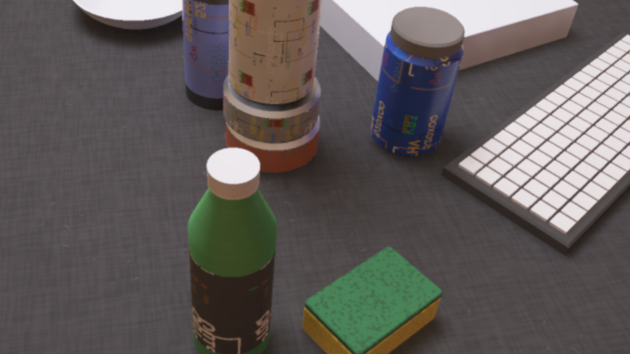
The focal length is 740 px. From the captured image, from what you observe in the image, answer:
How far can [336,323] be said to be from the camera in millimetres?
513

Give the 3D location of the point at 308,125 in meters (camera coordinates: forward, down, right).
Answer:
(0.643, -0.044, -0.006)

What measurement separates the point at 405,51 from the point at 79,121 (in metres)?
0.31

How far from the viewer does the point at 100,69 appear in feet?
2.48

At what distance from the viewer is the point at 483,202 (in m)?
0.66

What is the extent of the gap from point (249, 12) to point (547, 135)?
0.32m

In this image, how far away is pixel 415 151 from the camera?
0.69 meters

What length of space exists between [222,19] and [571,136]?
1.143ft

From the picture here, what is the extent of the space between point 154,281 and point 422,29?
0.986 feet

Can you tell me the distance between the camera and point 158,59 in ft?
2.54

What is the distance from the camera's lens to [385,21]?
2.568ft

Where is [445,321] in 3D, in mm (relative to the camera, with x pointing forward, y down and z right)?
(563, 110, 99)

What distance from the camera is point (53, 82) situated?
0.73 meters

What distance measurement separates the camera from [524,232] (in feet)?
2.09

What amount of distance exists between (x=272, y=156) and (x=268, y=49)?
105 millimetres

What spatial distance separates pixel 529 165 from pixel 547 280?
0.12 m

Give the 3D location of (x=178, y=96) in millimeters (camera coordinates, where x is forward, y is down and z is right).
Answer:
(735, -80, -135)

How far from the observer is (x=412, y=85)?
0.64 m
